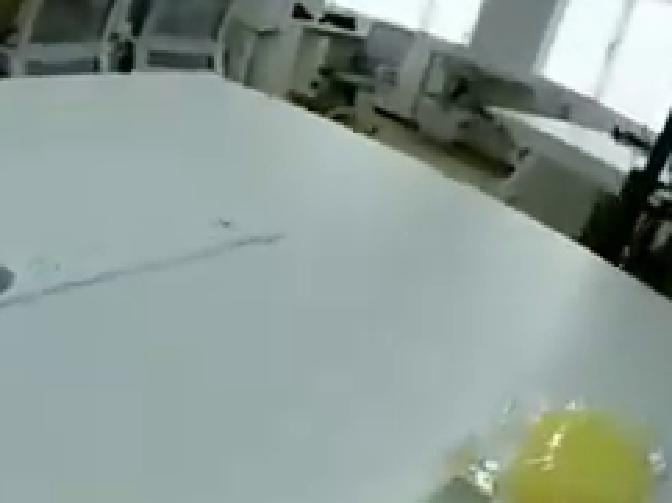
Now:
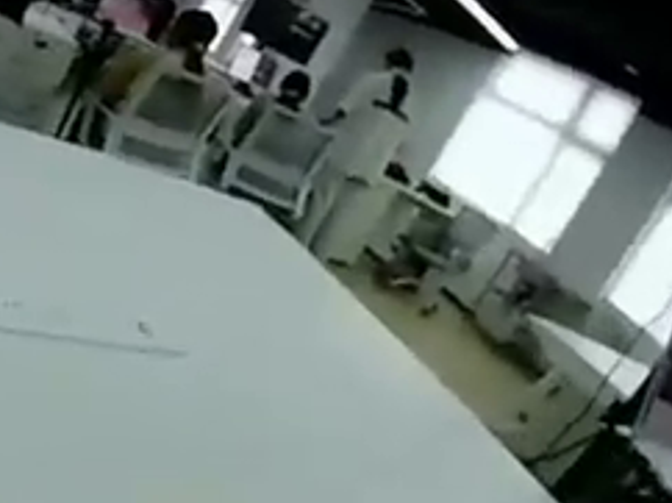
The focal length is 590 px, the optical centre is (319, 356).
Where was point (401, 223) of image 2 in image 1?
[317, 57]
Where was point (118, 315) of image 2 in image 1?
[191, 220]
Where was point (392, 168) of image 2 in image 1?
[296, 8]
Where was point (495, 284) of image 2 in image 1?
[426, 89]
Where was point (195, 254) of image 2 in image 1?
[206, 137]
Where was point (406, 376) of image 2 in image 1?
[453, 194]
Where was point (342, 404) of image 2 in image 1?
[430, 237]
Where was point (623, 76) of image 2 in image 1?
out of view
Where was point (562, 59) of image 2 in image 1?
out of view
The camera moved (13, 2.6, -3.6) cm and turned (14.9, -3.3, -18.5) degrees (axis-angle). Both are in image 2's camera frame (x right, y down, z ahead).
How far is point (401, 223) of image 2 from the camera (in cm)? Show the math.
Match in image 1: (317, 57)
Lens distortion: too large to triangulate
Estimated depth ≈ 488.0 cm
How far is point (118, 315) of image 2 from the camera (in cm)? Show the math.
Match in image 1: (191, 220)
Lens distortion: too large to triangulate
Estimated depth ≈ 52.5 cm
